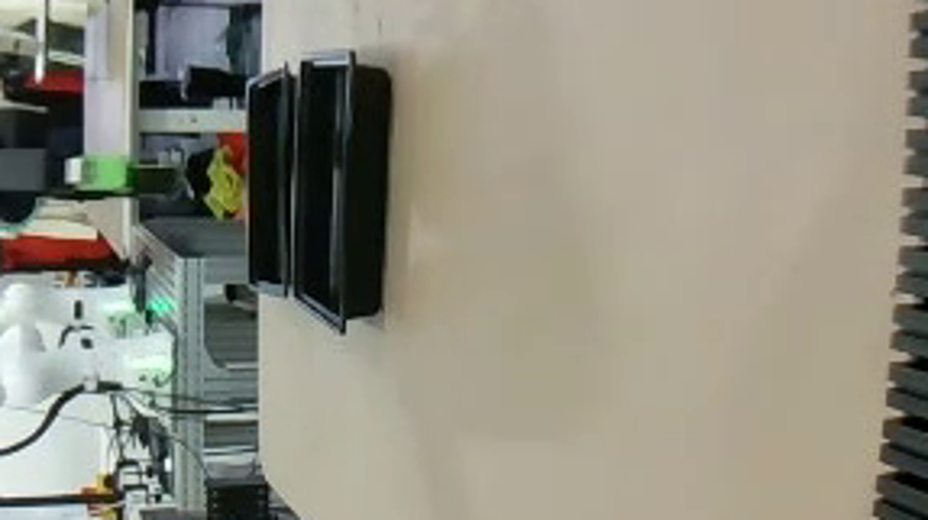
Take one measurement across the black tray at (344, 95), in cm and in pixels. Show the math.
Physical size ≈ 19.4 cm
Opposite edges: (334, 327), (344, 53)
Apparent size = √((344 − 334)² + (327 − 53)²) = 274 px
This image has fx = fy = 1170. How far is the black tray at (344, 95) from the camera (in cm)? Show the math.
Depth = focal length × physical size / apparent size = 1170 × 19.4 / 274 = 82.8 cm
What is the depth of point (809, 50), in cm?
36.3
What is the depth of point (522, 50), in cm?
57.1
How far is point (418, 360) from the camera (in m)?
0.721
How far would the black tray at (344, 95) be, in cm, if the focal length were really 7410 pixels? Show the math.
Depth = focal length × physical size / apparent size = 7410 × 19.4 / 274 = 524.6 cm
